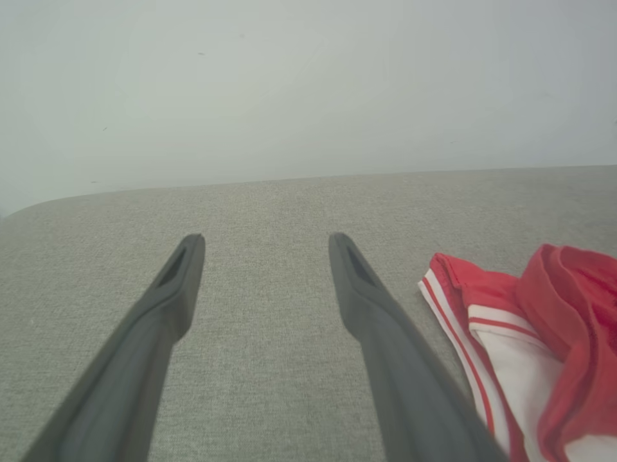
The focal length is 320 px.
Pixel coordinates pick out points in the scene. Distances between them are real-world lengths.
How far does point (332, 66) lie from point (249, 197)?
314 millimetres

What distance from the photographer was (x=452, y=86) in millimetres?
597

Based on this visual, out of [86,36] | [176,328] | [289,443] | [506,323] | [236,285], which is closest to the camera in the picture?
[176,328]

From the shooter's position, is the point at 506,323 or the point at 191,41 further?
the point at 191,41

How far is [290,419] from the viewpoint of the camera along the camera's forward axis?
0.596ft

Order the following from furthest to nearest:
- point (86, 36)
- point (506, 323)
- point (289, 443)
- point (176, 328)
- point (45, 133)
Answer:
point (45, 133) → point (86, 36) → point (506, 323) → point (289, 443) → point (176, 328)

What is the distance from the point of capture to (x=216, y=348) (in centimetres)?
21.4

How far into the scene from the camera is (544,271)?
178mm

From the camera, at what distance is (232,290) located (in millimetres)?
258

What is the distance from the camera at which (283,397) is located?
191 millimetres

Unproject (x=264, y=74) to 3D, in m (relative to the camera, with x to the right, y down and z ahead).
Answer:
(-0.079, -0.281, 0.546)

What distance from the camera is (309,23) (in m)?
0.510

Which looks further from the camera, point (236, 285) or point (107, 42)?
point (107, 42)

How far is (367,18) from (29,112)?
0.649m

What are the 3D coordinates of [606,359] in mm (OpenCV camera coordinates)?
(116, 50, 127)

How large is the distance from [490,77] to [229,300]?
2.071 feet

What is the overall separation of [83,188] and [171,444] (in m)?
0.660

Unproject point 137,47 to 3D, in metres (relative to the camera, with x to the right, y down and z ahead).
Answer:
(-0.294, -0.319, 0.498)

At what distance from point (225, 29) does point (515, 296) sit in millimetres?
549

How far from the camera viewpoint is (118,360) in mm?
59

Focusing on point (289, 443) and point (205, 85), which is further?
point (205, 85)

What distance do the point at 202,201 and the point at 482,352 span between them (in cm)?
33.4

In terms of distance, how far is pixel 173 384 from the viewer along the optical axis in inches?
7.64
